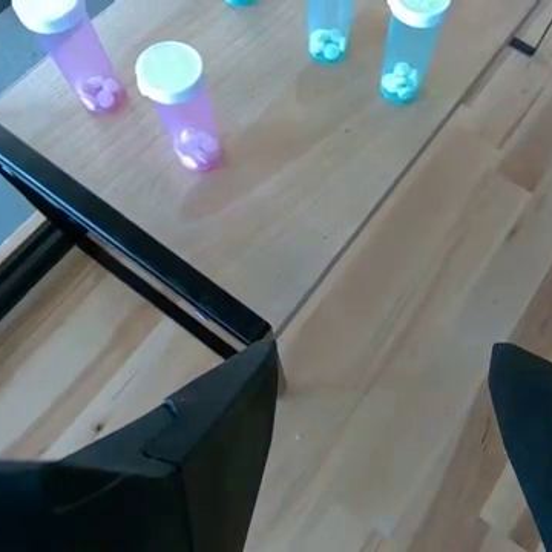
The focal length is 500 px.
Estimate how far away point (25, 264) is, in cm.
36.7
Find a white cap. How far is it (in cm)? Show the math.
Pixel: (169, 62)
Opposite edges: (135, 72), (201, 72)
Span in pixels = 201 − 135 = 66 px
True span ≈ 2.6 cm
Depth = focal length × true span ÷ span in pixels = 500 × 2.6 ÷ 66 = 19.7 cm
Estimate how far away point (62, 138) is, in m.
0.250
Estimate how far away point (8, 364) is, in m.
0.351
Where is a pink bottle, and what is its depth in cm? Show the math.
Pixel: (63, 46)
Opposite edges: (53, 62), (94, 32)
Span in pixels = √((94 − 53)² + (62 − 32)²) = 51 px
True span ≈ 2.4 cm
Depth = focal length × true span ÷ span in pixels = 500 × 2.4 ÷ 51 = 23.5 cm
